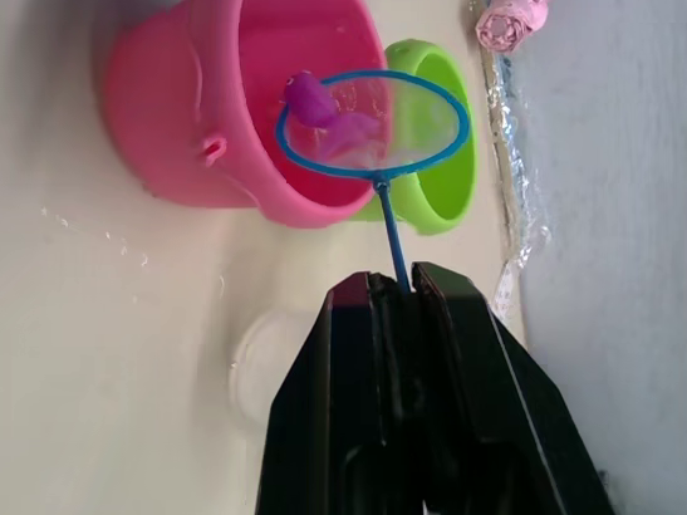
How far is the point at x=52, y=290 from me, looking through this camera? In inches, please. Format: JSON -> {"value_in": 8.2}
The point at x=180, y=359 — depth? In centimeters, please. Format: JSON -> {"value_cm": 26.1}
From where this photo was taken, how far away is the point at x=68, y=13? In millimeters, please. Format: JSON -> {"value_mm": 208}
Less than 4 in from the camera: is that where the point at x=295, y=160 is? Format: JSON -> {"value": false}
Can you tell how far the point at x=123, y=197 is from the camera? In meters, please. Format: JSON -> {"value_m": 0.231}
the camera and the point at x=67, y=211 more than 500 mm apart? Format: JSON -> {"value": false}
